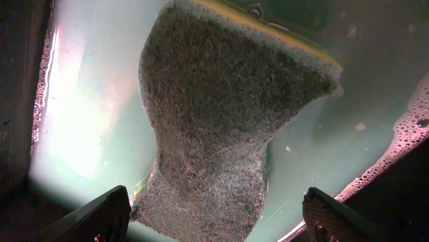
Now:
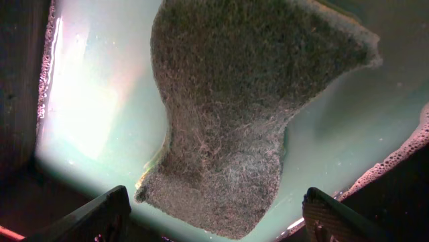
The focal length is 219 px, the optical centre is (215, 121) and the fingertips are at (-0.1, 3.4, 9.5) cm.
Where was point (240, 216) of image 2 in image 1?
[229, 232]
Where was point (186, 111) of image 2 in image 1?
[172, 136]
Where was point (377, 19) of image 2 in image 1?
[344, 49]
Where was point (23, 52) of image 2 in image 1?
[19, 81]
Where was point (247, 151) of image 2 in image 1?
[231, 170]
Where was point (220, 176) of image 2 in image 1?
[207, 195]
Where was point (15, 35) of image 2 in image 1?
[11, 68]
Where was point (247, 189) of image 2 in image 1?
[233, 206]
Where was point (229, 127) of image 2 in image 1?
[212, 150]
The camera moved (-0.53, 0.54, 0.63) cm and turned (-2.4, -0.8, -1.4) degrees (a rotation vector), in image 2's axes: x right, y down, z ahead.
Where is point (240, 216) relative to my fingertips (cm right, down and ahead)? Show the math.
Same point in image 1: (229, 232)
Lens distortion: small
Corrected for the turn = (229, 232) rotated by (2.4, 0.8, 1.4) degrees = (229, 221)
Disparity in x = 229 - 240 = -11 px
Pixels from centre = 229 - 215 = 14 px
Depth = (focal length * move right - pixels from centre * move ahead) / disparity = (219 * (-0.53) - 14 * 0.63) / (-11) = (-116.07 - 8.82) / (-11) = -124.89 / (-11) = 11.4 cm
Right of the camera = (x - centre x) * depth / focal length = (240 - 215) * 11.4 / 219 = 1.3 cm
Down from the camera = (y - centre y) * depth / focal length = (216 - 121) * 11.4 / 219 = 4.9 cm
From the fingertips = (right, down, depth) - fingertips = (1.3, 4.9, 11.4) - (-0.1, 3.4, 9.5) = (1.4, 1.5, 1.9) cm
If I closed now, would that point be between the fingertips? no
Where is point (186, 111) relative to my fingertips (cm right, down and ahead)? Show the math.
Same point in image 1: (172, 136)
Lens distortion: small
Corrected for the turn = (172, 136) rotated by (2.4, 0.8, 1.4) degrees = (175, 126)
Disparity in y = 126 - 111 = 15 px
Pixels from centre = 126 - 121 = 5 px
Depth = (focal length * move down - pixels from centre * move ahead) / disparity = (219 * 0.54 - 5 * 0.63) / 15 = (118.26 - 3.15) / 15 = 115.11 / 15 = 7.7 cm
Right of the camera = (x - centre x) * depth / focal length = (186 - 215) * 7.7 / 219 = -1.0 cm
Down from the camera = (y - centre y) * depth / focal length = (111 - 121) * 7.7 / 219 = -0.4 cm
From the fingertips = (right, down, depth) - fingertips = (-1.0, -0.4, 7.7) - (-0.1, 3.4, 9.5) = (-0.9, -3.8, -1.8) cm
If I closed now, would that point be between the fingertips? no
